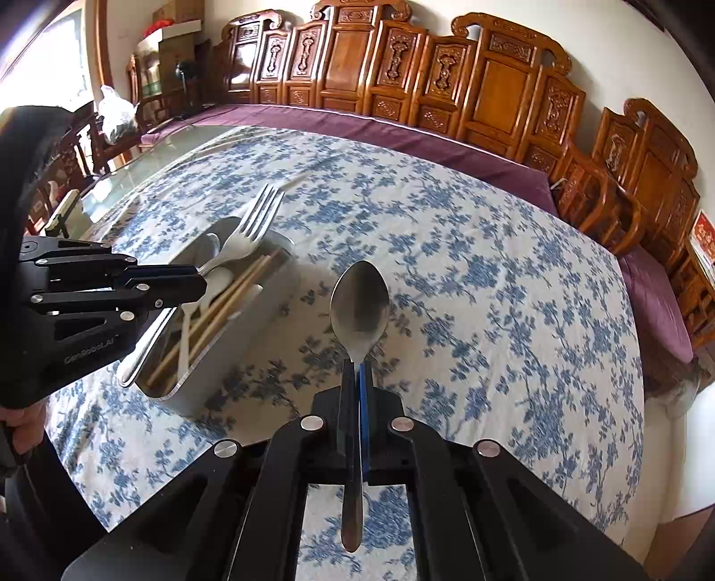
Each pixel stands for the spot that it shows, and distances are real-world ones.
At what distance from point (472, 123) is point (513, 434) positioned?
1141 millimetres

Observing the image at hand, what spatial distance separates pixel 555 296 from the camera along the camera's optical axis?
330mm

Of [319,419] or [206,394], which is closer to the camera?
[319,419]

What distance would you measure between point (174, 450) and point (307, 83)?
1.508m

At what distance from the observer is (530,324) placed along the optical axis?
29.7cm

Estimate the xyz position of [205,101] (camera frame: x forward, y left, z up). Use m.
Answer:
(1.277, 1.014, 1.348)

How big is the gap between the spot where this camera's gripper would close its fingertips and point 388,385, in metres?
0.128

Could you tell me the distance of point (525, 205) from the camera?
1.545ft

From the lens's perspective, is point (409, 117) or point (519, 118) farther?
point (409, 117)

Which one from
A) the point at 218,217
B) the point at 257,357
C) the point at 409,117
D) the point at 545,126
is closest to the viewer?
the point at 257,357

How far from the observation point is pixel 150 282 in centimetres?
12.0

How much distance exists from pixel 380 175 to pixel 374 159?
73 millimetres

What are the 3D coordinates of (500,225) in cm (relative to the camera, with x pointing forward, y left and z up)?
(41.1, -24.6, 12.9)

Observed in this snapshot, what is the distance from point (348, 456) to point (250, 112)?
1.525 metres

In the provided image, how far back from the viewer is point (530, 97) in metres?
0.697

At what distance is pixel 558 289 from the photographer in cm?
33.8

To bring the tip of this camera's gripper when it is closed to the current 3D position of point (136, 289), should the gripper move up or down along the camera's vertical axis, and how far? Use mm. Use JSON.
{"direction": "up", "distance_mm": 43}

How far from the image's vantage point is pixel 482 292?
32.2 centimetres

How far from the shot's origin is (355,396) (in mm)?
100

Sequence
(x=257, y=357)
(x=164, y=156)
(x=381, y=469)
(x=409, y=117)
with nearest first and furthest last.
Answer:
(x=381, y=469), (x=257, y=357), (x=164, y=156), (x=409, y=117)

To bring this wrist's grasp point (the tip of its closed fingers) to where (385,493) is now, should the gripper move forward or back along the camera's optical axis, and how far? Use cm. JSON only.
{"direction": "forward", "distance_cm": 5.9}

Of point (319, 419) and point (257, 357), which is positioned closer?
point (319, 419)

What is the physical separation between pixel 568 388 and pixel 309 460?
32.6 cm

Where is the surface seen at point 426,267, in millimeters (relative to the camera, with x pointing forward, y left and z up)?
(338, -89, 43)

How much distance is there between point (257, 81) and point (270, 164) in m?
1.242

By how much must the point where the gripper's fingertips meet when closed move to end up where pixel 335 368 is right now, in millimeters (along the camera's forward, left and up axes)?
(126, 20, -26)

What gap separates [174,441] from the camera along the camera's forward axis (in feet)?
0.634
